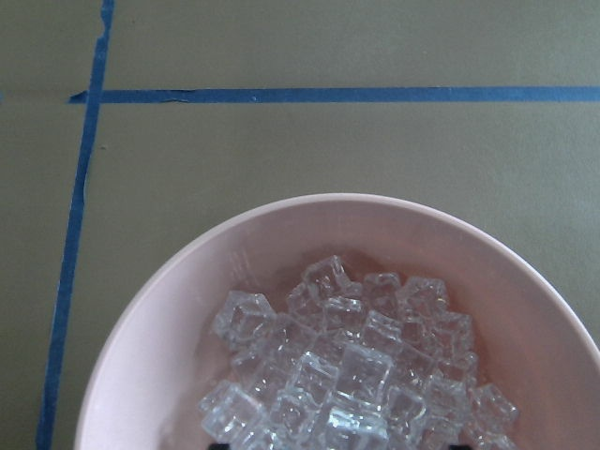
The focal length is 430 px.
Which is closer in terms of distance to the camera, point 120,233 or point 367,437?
point 367,437

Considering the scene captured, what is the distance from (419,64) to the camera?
11.28 inches

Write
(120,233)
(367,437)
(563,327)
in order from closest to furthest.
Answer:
(563,327)
(367,437)
(120,233)

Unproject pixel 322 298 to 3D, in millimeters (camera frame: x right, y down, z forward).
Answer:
(11, 39, 227)

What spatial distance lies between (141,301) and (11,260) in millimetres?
170

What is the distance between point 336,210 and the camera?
0.602ft

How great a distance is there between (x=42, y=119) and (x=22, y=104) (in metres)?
0.021

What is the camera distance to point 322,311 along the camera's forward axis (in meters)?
0.224

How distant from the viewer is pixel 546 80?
0.277 m

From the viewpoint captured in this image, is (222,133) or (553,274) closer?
(553,274)

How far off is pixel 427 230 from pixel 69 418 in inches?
9.45

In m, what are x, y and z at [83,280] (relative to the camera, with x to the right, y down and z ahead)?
(-0.139, 0.037, 0.278)

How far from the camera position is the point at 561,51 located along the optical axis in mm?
280

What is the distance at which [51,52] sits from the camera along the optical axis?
1.025 ft

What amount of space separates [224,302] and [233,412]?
5.4cm

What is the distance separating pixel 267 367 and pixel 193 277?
0.063 meters

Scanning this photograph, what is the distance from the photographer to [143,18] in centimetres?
31.1

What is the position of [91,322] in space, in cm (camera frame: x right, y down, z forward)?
(-13.2, 6.3, 27.3)

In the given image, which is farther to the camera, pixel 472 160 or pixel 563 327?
pixel 472 160

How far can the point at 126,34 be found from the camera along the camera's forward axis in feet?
1.016

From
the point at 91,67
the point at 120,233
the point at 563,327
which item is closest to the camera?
the point at 563,327

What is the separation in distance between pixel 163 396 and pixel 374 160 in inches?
7.11

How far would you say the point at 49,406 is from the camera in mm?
266
